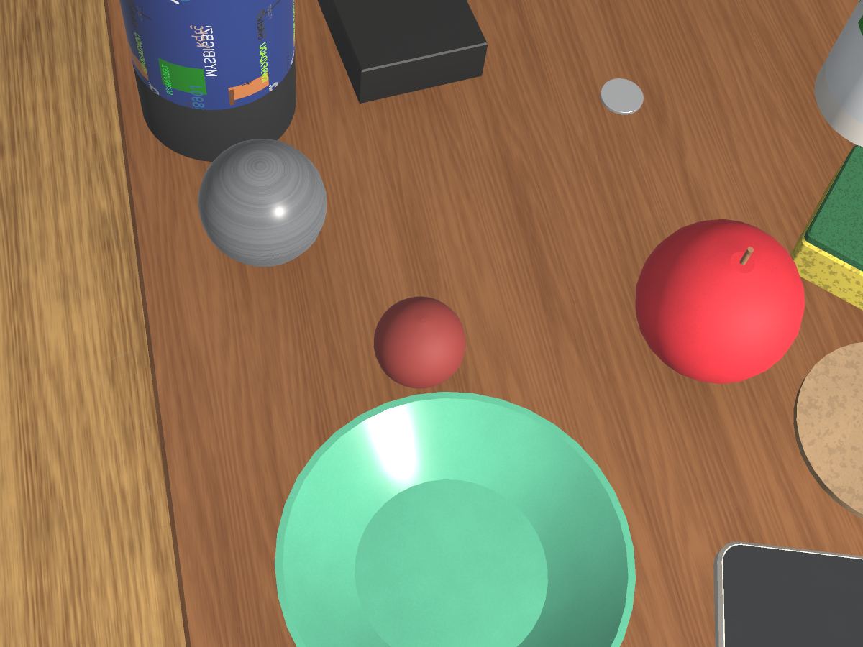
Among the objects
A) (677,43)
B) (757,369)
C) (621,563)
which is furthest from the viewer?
(677,43)

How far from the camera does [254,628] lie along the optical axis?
46.5 cm

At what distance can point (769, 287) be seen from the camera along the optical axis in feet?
1.59

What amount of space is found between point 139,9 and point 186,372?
15.4 centimetres

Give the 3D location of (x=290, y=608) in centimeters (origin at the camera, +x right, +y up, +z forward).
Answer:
(-5.3, -10.8, 44.5)

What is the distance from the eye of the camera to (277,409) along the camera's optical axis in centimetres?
51.0

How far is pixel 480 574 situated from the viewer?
0.48 meters

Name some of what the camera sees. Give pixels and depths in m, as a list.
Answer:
- plate (454, 533): 0.486 m
- ball (419, 342): 0.489 m

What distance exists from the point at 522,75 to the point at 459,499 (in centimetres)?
23.6

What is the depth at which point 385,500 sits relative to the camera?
19.28 inches

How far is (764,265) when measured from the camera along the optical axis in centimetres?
48.8

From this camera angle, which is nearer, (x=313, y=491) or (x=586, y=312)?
(x=313, y=491)

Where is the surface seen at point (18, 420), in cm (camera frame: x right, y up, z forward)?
(-44.6, -10.4, 127.1)

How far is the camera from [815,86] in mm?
621

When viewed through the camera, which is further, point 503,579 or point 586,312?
point 586,312

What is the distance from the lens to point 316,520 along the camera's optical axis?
471mm

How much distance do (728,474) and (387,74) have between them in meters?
0.25

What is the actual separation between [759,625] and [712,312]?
0.13 meters
